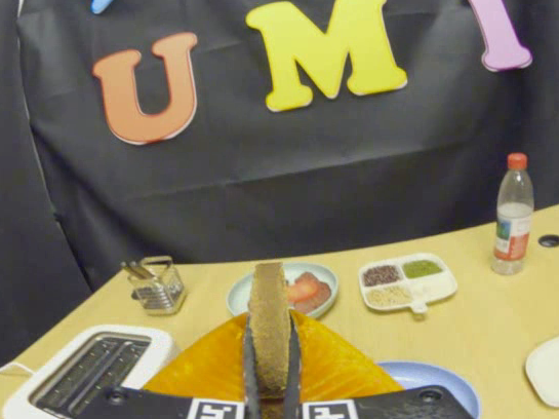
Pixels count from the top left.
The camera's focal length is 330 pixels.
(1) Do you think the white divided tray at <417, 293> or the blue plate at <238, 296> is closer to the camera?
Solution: The white divided tray
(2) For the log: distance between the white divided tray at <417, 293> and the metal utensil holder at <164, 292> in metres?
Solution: 0.448 metres
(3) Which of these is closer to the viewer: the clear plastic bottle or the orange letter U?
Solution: The clear plastic bottle
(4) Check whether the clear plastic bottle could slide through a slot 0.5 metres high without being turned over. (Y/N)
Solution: Y
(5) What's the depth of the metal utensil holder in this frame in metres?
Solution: 0.545 metres
